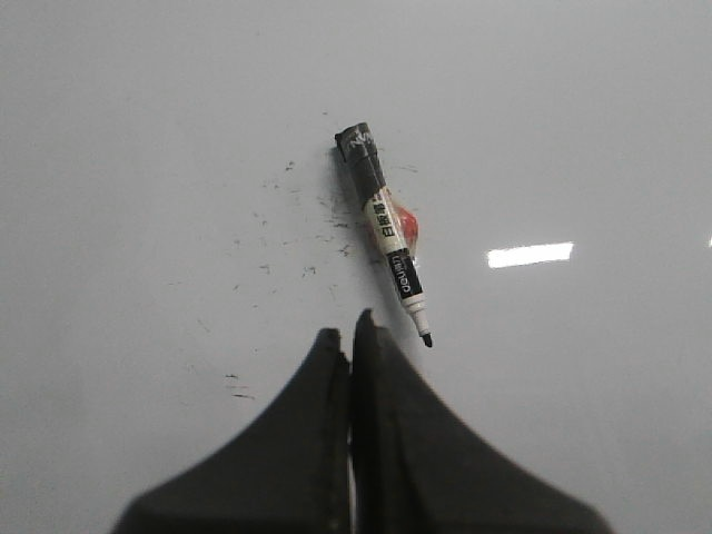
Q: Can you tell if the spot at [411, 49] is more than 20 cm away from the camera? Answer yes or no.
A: yes
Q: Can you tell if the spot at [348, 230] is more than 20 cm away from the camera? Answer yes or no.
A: yes
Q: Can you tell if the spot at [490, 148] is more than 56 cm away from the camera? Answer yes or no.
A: no
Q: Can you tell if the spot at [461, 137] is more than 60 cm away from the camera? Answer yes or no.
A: no
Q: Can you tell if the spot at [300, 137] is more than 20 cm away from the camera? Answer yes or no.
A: yes
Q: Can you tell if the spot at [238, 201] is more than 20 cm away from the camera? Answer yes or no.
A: yes
